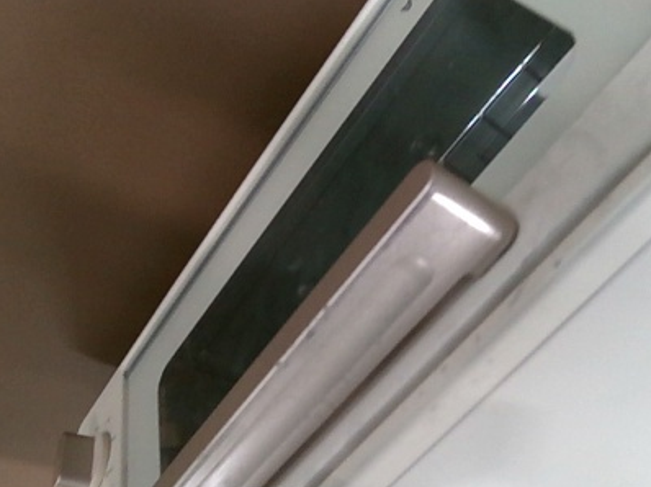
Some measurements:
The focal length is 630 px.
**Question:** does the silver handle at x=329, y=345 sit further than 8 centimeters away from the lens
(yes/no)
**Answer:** Yes.

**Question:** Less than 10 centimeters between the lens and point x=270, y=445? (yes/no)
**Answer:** No.

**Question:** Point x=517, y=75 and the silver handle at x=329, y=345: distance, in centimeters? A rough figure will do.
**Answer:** Somewhere around 9 centimeters.

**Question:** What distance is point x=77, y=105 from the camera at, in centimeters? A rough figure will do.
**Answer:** I'd say 30 centimeters.

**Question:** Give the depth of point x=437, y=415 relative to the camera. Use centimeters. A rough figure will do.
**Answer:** 15 centimeters.

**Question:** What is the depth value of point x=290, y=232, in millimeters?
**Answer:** Point x=290, y=232 sits about 254 millimeters away.

